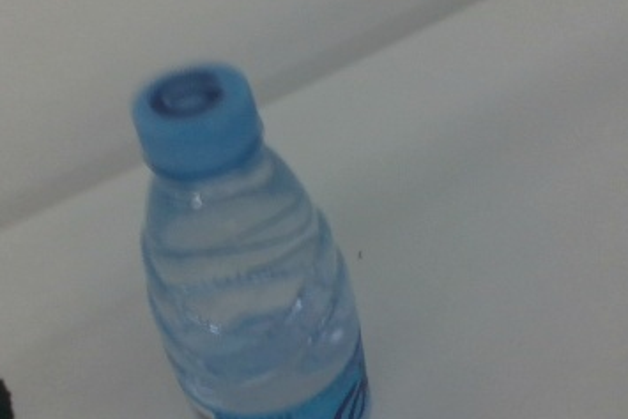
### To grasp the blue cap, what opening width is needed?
28 millimeters

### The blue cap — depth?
186 millimeters

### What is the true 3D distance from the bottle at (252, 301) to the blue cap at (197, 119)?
56 millimeters

